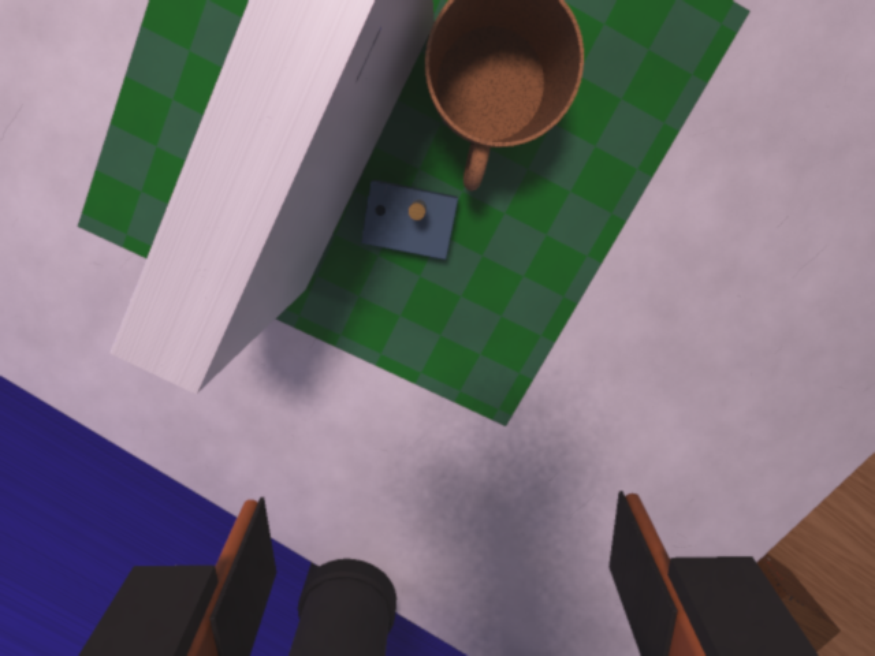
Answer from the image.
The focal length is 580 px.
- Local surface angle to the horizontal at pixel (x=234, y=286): 1°
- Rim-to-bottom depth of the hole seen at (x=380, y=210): 0.011 metres
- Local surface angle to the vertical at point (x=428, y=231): 90°
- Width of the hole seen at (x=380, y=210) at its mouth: 0.008 metres
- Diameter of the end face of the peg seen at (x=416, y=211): 0.011 metres
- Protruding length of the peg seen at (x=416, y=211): 0.034 metres
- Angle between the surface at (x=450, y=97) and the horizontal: 0°
